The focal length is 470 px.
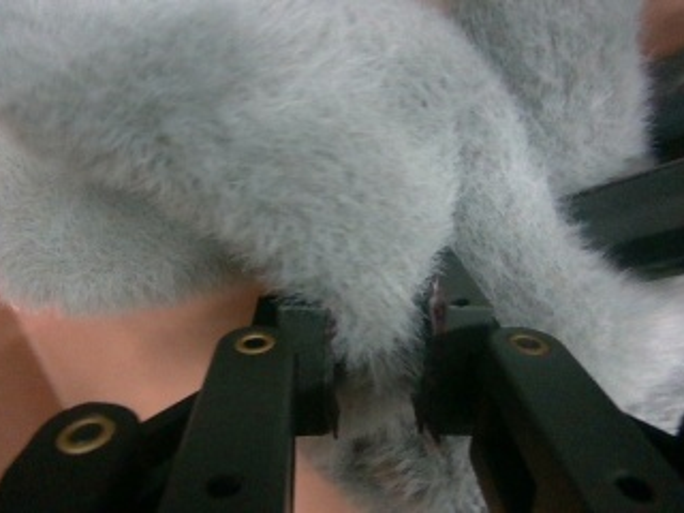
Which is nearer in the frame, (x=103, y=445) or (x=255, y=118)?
(x=103, y=445)

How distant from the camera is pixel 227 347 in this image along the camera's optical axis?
71mm

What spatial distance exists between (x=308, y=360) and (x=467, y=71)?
0.06 meters

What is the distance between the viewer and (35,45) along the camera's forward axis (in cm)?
7.0

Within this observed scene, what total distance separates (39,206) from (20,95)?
2.3 centimetres

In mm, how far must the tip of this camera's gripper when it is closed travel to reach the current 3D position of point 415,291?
33

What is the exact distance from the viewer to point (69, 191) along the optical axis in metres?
0.09

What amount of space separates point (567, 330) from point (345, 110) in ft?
0.20

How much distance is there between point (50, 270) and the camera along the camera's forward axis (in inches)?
3.49

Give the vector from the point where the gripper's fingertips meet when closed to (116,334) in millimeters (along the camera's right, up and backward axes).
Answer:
(-78, -18, -34)

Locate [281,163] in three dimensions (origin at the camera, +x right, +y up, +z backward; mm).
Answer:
(-10, 15, -76)

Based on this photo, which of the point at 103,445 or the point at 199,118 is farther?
the point at 199,118

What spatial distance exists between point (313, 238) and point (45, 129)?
4.8 centimetres

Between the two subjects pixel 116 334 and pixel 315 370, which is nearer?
pixel 315 370

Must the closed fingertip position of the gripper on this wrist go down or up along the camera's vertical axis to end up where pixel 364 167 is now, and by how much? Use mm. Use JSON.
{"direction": "up", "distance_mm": 23}

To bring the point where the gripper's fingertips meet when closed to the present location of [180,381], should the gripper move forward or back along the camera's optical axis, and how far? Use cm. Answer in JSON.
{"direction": "forward", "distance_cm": 3.1}

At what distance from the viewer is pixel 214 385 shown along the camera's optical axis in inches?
2.43

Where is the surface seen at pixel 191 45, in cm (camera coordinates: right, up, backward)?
(-2.4, 3.4, -7.3)

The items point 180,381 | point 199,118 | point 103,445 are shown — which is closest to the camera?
point 103,445

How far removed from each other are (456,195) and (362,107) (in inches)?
0.95

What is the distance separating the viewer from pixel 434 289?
82mm

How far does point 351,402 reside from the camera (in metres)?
0.09

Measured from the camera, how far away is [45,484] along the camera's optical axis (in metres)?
0.05

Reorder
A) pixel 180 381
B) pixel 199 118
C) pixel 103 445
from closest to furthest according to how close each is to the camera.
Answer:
pixel 103 445
pixel 199 118
pixel 180 381

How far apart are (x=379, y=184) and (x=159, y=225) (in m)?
0.04

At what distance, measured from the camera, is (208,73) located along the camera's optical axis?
0.07 metres

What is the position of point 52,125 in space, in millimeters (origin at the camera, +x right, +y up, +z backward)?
(-48, 22, -74)
